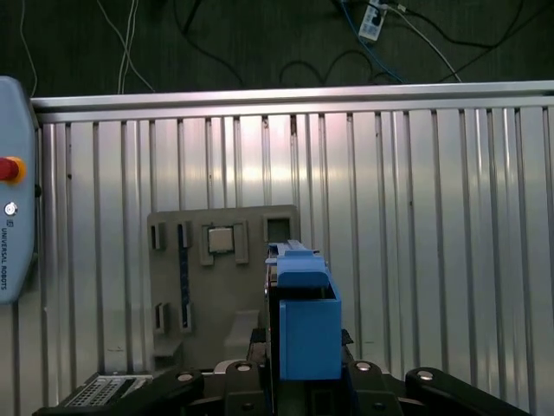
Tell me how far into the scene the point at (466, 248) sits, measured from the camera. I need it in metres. About 0.481 m
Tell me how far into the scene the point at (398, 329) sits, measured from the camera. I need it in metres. About 0.477 m
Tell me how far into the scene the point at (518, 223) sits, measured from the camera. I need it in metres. About 0.483 m
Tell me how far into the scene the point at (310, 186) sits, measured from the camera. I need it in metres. About 0.484 m
